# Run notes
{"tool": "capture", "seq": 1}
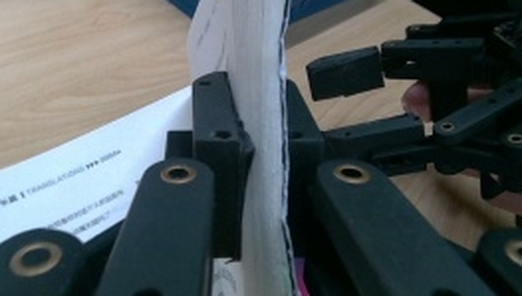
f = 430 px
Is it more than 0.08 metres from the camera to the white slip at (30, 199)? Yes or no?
Yes
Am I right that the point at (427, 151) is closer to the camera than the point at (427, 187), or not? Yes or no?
Yes
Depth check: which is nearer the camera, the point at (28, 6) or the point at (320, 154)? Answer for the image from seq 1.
Pretty sure it's the point at (320, 154).
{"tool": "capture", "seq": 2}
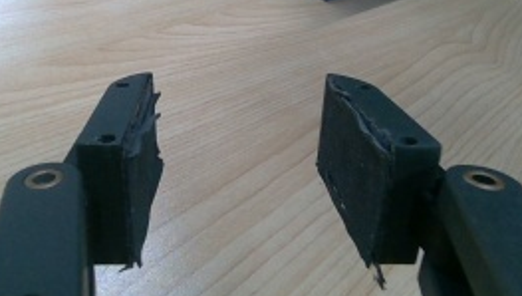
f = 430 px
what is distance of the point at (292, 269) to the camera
0.187 metres, roughly.
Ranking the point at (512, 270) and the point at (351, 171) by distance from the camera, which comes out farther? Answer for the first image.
The point at (351, 171) is further away.
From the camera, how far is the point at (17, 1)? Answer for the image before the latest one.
I'd say 0.267 metres.
